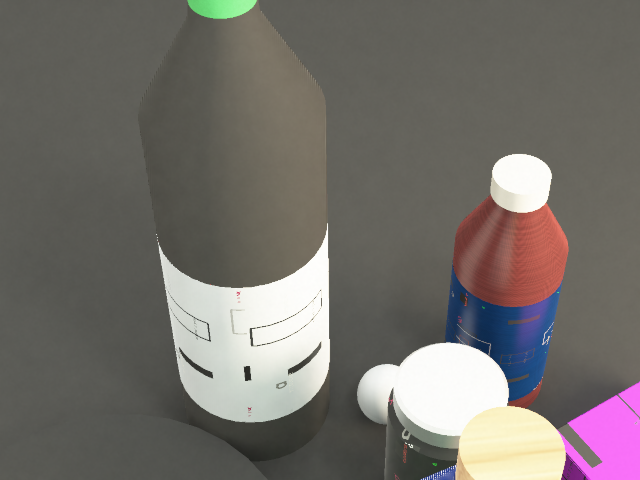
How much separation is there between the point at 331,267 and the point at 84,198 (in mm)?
187

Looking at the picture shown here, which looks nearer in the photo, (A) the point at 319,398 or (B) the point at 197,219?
(B) the point at 197,219

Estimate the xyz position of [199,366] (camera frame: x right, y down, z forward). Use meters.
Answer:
(-0.065, 0.068, 0.651)

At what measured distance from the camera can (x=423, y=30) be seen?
3.222 ft

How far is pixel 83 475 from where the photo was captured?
0.69m

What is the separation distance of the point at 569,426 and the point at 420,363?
0.13 m

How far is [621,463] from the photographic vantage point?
0.67 m

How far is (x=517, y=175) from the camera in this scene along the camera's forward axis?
61.7 centimetres

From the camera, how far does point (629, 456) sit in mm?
670

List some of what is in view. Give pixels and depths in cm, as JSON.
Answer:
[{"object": "bottle", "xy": [509, 275], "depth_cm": 63.4}]

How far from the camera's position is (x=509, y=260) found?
631mm

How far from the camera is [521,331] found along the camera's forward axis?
664mm

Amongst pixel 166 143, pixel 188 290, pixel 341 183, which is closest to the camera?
pixel 166 143

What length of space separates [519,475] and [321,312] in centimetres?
31.5

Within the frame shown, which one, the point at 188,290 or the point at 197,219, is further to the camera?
the point at 188,290

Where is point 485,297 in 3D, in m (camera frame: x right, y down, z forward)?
(0.089, 0.031, 0.648)

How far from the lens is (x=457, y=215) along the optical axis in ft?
2.75

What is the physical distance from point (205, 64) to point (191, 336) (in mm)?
172
